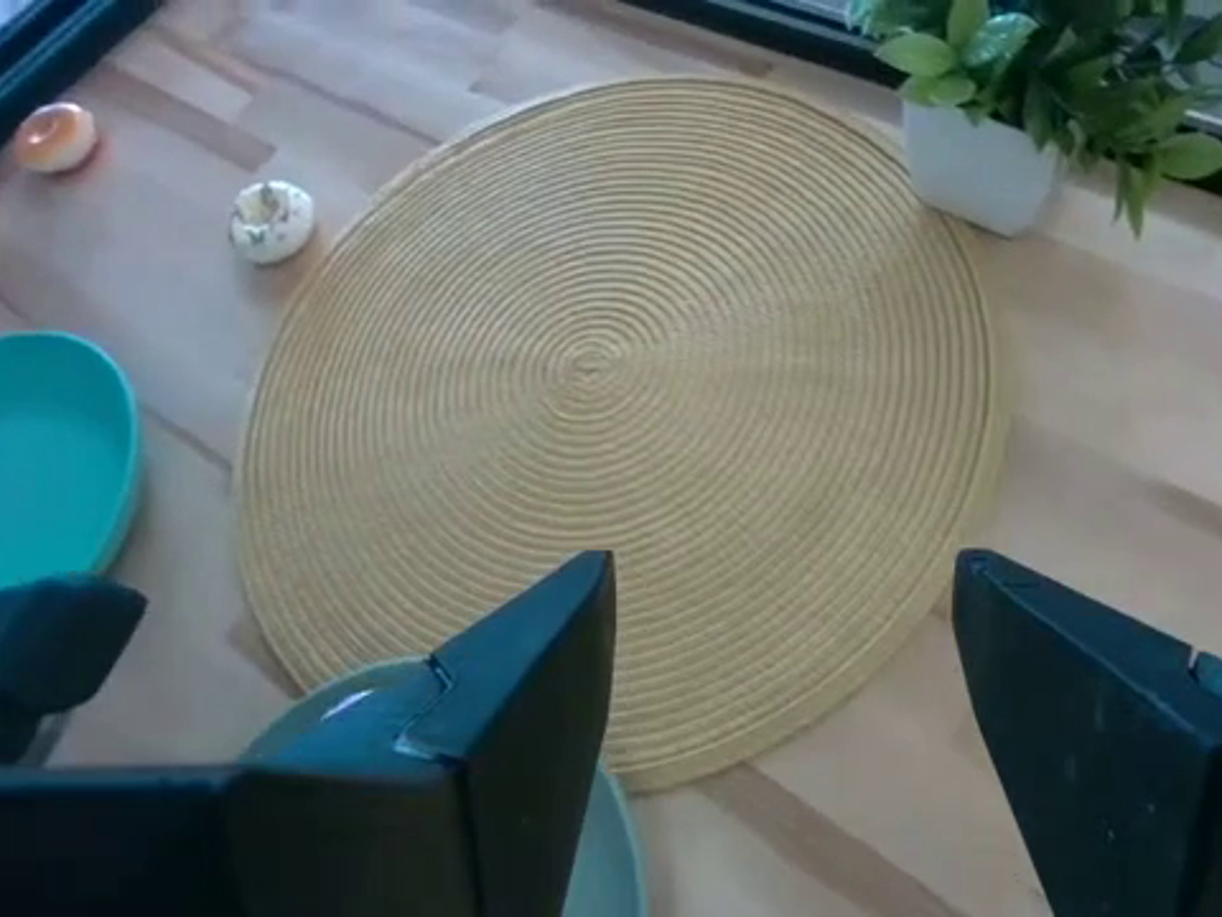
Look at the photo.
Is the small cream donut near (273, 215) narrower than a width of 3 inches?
Yes
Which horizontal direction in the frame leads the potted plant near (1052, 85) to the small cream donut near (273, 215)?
left
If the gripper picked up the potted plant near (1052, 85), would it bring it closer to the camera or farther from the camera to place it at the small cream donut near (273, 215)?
farther
